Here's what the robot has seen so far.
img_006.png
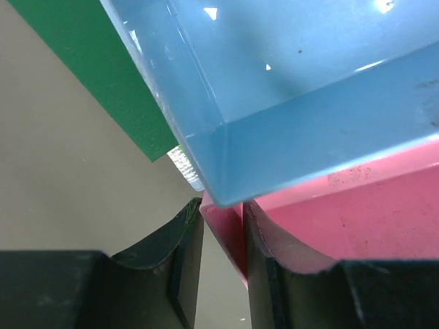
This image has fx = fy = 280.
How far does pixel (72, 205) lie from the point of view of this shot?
That's 24.4 centimeters.

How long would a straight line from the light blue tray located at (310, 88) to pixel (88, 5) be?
Estimated: 11.3 centimeters.

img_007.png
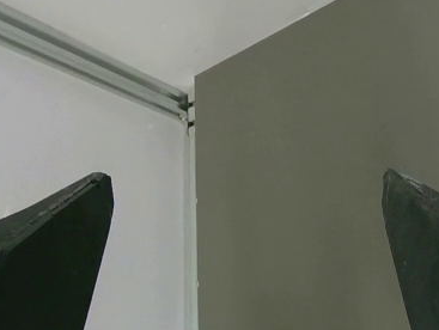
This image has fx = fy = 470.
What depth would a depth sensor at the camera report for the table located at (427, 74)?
I'd say 39.8 centimeters.

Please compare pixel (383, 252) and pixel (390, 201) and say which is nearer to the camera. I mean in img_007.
Pixel (390, 201), by the look of it.

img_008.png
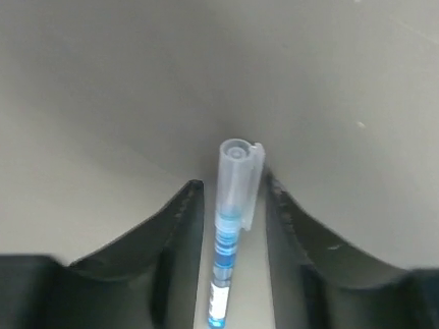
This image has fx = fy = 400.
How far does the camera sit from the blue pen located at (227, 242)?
It's roughly 16.4 centimeters from the lens.

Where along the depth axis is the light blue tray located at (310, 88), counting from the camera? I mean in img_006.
I'd estimate 14.3 centimeters.

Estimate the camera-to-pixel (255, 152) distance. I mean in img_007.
Around 51.9 centimeters.

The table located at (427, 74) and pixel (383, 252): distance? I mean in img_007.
Somewhere around 16.0 centimeters.

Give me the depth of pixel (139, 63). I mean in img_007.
Depth: 59.9 centimeters.

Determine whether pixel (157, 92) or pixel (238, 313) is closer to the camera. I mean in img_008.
Going with pixel (157, 92).

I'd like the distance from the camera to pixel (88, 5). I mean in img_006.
13.0 centimeters, roughly.

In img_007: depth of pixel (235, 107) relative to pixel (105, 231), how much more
Depth difference is 41.2 centimeters.

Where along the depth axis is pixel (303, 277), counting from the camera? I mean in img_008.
Somewhere near 6.5 centimeters.

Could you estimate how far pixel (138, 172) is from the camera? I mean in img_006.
It's roughly 21.9 centimeters from the lens.

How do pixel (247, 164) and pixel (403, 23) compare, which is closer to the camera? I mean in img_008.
Pixel (403, 23) is nearer the lens.

